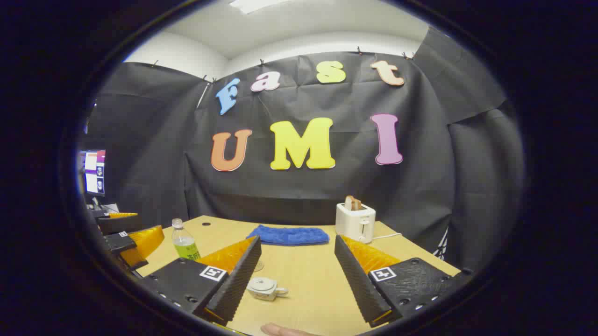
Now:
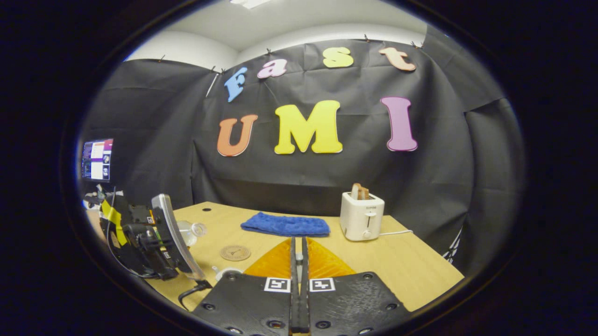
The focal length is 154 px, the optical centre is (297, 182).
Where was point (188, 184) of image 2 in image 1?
[183, 199]
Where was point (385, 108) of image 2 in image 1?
[374, 125]
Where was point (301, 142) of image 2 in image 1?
[296, 158]
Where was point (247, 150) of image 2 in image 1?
[243, 165]
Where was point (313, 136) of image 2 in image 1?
[307, 153]
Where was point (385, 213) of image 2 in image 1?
[376, 220]
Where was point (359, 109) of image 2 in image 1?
[350, 126]
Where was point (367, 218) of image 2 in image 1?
[362, 226]
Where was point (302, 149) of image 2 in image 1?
[298, 165]
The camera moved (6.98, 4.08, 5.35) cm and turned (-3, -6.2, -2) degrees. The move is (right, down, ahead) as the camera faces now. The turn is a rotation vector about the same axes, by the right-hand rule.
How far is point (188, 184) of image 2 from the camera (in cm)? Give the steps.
In image 1: (183, 199)
Lens distortion: too large to triangulate
Estimated depth ≈ 104.8 cm
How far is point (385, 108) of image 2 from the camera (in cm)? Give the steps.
In image 1: (374, 125)
Lens distortion: too large to triangulate
Estimated depth ≈ 58.5 cm
